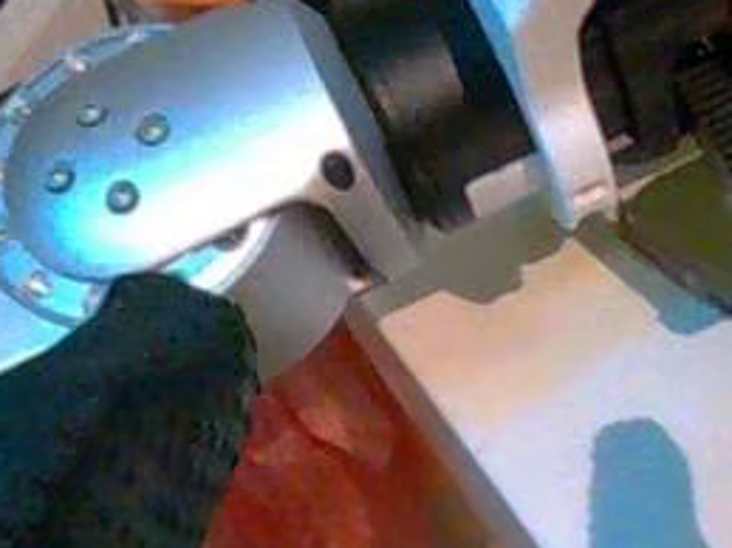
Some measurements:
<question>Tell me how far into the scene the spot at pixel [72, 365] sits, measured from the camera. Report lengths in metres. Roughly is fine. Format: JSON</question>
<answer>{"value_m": 0.09}</answer>
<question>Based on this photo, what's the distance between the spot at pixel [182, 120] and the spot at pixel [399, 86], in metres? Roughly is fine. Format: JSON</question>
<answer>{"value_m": 0.04}</answer>
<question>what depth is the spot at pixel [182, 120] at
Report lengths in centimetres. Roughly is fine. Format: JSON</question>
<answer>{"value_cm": 19}</answer>
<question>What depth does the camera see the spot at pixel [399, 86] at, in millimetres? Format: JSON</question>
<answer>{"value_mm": 193}</answer>
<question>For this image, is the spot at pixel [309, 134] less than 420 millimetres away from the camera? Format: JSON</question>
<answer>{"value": true}</answer>
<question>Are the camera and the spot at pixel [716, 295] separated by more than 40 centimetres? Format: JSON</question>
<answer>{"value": false}</answer>
